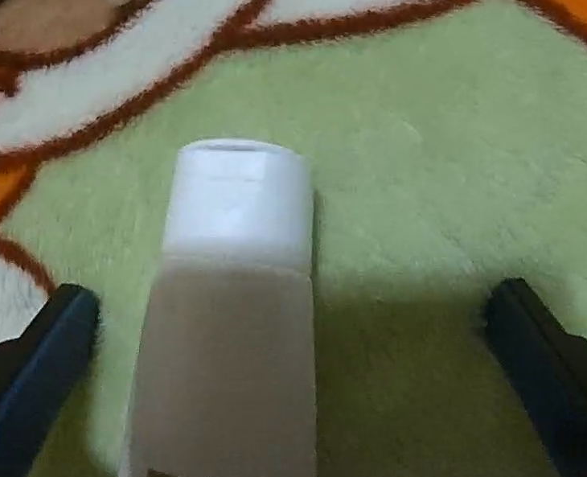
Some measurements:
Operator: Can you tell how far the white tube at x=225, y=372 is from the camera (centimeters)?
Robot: about 7.7cm
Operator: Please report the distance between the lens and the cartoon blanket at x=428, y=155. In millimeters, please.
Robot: about 101mm
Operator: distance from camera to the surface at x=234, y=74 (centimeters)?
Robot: about 10.8cm
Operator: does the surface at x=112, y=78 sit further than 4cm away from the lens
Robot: yes
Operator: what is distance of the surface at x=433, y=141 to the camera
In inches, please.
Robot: about 4.0in
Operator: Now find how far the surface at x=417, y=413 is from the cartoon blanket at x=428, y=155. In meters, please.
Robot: about 0.054m
